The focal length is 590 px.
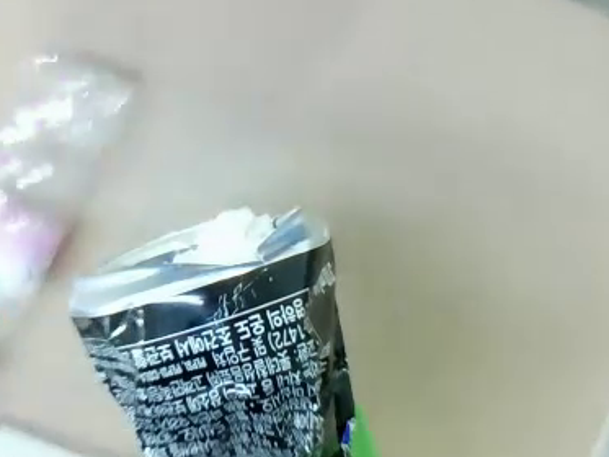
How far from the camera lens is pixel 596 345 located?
0.271 m

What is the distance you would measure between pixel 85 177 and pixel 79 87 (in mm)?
44

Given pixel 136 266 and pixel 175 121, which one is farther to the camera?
pixel 175 121

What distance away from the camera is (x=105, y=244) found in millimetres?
273

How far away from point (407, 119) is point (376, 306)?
0.086 meters

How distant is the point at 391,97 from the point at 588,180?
104mm

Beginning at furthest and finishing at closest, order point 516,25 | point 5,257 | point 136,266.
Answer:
point 516,25, point 5,257, point 136,266

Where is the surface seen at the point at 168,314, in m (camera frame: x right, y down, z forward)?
(-0.024, 0.015, 0.103)

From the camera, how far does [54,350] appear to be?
10.83 inches

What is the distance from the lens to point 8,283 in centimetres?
22.9

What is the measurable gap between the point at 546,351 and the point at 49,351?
24.7 cm

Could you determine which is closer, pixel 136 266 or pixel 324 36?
pixel 136 266

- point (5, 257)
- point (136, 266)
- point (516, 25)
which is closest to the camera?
point (136, 266)

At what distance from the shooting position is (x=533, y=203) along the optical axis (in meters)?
0.269

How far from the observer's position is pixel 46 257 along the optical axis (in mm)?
241

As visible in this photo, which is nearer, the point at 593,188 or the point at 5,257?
the point at 5,257

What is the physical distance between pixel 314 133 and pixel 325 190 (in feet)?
0.087

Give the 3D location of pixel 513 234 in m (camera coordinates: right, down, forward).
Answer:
(0.099, 0.001, 0.269)

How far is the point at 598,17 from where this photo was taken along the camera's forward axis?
0.868 feet

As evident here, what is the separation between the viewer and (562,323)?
27.0 centimetres

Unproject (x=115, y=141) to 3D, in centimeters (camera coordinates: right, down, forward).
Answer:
(-8.9, -4.2, 27.0)

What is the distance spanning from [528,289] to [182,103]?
0.605 ft

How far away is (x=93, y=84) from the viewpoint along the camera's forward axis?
268 millimetres
